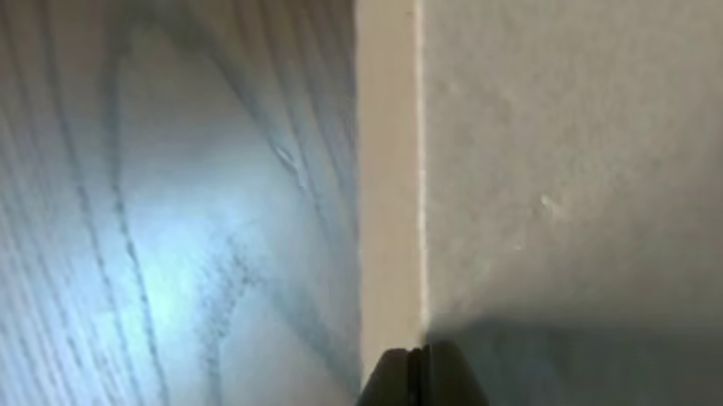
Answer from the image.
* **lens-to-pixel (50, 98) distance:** 262 mm
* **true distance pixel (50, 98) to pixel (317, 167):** 111 mm
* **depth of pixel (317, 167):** 246 mm
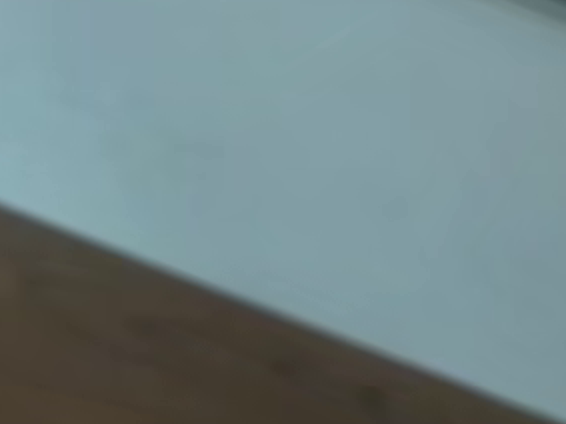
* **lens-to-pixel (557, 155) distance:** 579 mm
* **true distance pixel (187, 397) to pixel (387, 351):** 243 mm
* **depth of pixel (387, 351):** 679 mm
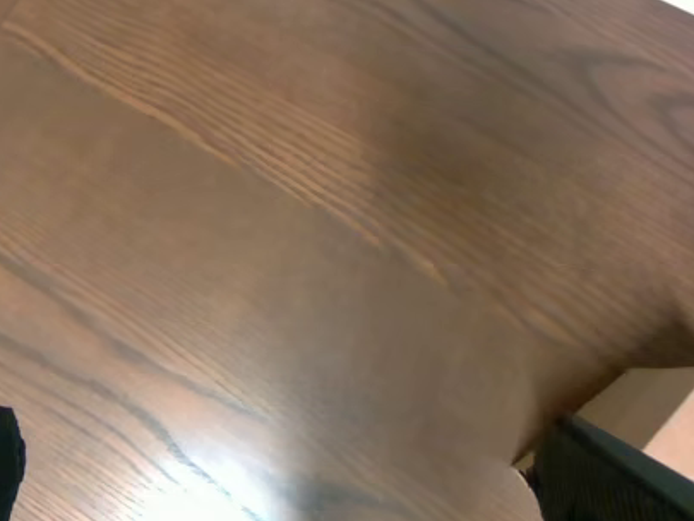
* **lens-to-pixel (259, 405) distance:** 481 mm
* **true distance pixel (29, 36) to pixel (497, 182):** 486 mm
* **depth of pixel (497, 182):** 531 mm
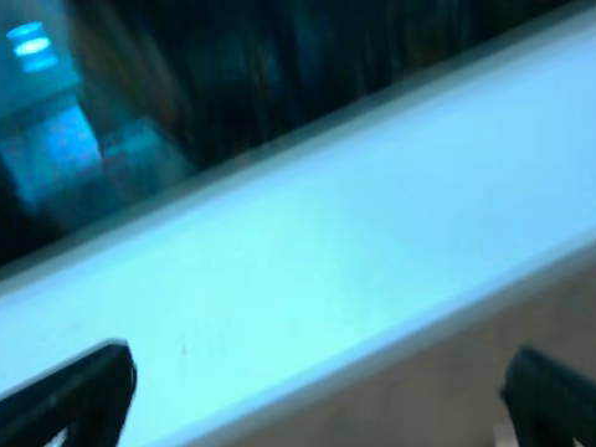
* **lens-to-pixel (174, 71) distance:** 699 mm
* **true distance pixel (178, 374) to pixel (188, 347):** 51 mm
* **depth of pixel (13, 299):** 647 mm
